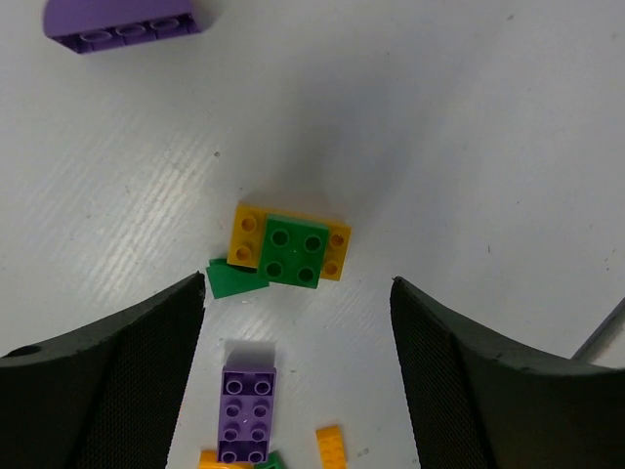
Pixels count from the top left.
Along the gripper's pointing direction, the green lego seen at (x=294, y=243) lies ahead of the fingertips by 37 mm.
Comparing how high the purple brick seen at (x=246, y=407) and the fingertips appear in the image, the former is lower.
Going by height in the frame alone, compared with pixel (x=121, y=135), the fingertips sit lower.
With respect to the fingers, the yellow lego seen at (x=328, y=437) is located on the right.
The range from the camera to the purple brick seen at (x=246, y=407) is 227 mm.
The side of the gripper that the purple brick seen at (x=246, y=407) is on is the left.
